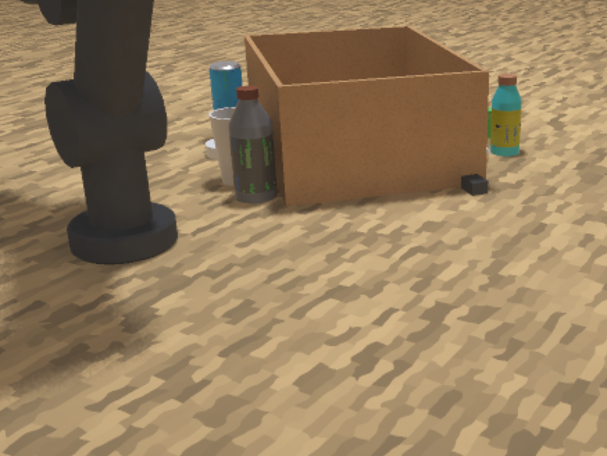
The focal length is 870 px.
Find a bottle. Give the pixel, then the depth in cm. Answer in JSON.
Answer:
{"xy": [252, 149], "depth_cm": 122.2}

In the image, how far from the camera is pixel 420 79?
1.200 m

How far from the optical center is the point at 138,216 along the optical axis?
43.20 inches

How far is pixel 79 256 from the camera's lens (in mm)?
1094

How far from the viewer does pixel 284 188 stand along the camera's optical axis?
1234 mm

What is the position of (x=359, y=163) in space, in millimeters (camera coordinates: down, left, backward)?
(-91, -79, -1231)

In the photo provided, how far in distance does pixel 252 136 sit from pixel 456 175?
0.988 ft

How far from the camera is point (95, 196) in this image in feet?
3.549

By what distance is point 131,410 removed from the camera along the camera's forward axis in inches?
31.08

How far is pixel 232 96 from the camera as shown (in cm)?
149.2

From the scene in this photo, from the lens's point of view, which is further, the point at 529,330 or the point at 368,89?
the point at 368,89

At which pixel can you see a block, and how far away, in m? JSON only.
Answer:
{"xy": [474, 184], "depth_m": 1.230}

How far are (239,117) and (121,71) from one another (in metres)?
0.255

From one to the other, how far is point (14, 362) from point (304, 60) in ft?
2.793

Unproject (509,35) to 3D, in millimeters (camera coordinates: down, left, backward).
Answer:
(-536, -570, -2377)

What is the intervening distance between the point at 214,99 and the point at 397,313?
70.2cm

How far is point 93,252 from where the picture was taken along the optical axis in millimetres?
1078
